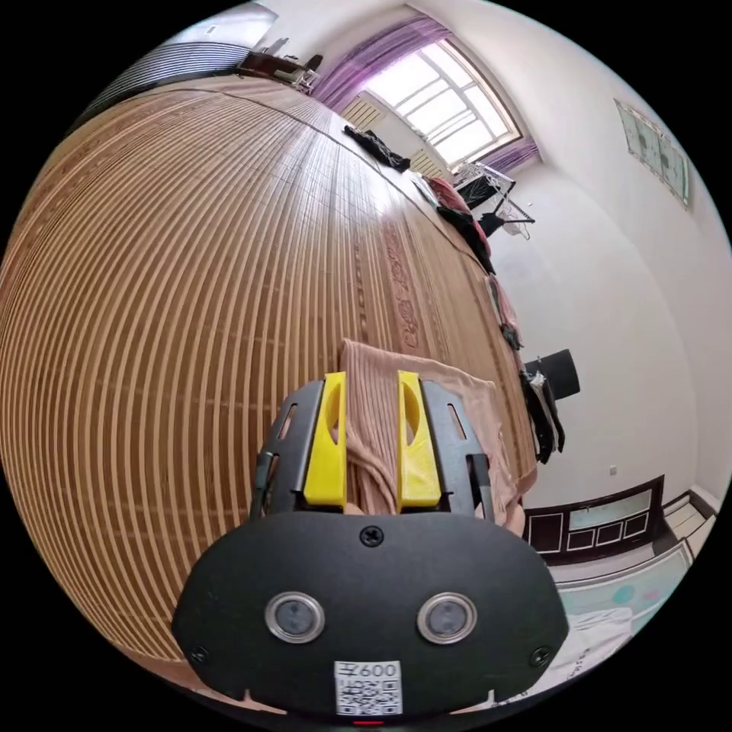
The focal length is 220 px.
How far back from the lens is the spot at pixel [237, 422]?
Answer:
approx. 165 mm
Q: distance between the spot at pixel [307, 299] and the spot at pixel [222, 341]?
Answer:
approx. 123 mm
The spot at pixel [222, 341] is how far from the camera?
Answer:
approx. 174 mm
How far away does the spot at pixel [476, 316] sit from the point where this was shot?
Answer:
approx. 790 mm
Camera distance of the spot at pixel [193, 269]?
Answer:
approx. 162 mm
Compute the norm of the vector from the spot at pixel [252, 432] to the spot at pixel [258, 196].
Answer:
approx. 339 mm
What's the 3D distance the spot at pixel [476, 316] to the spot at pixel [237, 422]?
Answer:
approx. 872 mm
